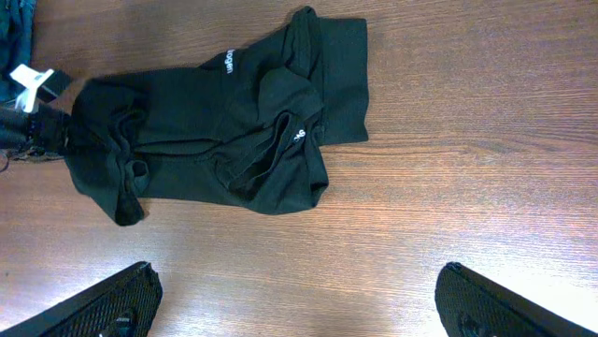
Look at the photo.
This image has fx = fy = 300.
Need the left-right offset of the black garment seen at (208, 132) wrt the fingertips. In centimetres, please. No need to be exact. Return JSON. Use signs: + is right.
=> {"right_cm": -13}
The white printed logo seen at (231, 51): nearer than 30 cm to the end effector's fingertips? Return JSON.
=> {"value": false}
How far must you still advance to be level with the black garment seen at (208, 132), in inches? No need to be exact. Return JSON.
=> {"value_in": 14}
